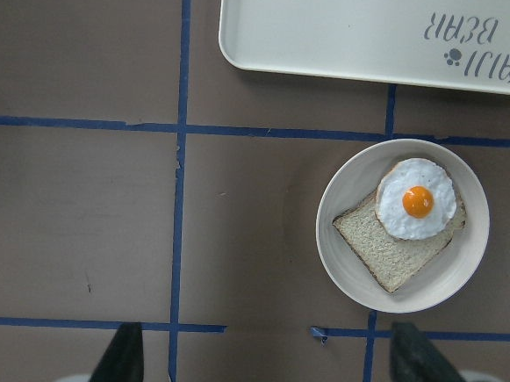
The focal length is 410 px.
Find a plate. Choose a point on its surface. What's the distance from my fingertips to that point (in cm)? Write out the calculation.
Where the fingertips would meet: pixel (262, 332), depth ≈ 16.0 cm
Plate: pixel (450, 269), depth ≈ 47.9 cm
Forward = object depth - fingertip depth = 47.9 - 16.0 = 31.9 cm
Right of the fingertips ≈ 24.5 cm
Down from the fingertips ≈ 4.2 cm
Straight-line distance = √(forward² + right² + down²) = √(31.9² + 24.5² + 4.2²) = 40.4 cm
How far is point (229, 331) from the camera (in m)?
0.499
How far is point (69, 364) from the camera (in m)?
0.501
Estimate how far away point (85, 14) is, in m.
0.459
